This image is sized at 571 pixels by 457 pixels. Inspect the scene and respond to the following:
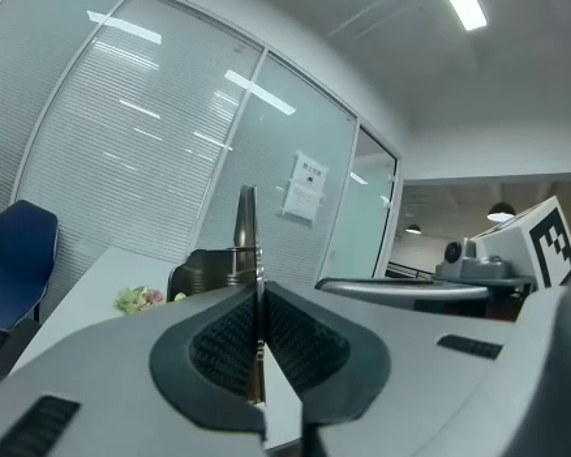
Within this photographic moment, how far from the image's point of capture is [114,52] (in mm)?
584

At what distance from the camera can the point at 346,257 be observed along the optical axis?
1.972m

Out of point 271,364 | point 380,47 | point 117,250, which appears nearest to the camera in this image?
point 271,364

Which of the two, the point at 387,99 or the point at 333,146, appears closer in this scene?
the point at 333,146

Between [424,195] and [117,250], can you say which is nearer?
[117,250]

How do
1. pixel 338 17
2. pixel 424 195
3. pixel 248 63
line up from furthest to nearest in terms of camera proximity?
pixel 424 195 > pixel 338 17 > pixel 248 63

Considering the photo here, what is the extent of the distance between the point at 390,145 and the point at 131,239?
8.720ft

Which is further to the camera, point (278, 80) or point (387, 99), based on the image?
point (387, 99)

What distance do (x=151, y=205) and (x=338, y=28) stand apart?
2.240 metres

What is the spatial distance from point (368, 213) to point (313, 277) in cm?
94.3

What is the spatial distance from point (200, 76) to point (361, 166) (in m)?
1.679

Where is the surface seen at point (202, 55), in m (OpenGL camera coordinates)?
(-0.510, 1.088, -0.877)

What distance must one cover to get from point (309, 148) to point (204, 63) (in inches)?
38.60

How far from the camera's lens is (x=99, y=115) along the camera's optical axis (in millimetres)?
657

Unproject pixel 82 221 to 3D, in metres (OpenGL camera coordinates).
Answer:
(-1.051, -0.016, -0.728)

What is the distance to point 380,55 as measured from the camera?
5.169 feet

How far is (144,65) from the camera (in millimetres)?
709

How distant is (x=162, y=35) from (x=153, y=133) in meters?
0.680

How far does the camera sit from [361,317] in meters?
0.074

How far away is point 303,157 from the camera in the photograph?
1421 millimetres

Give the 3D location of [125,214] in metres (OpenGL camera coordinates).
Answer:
(-0.848, 0.040, -0.856)

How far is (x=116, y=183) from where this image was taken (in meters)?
0.797

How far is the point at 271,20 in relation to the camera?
1057mm
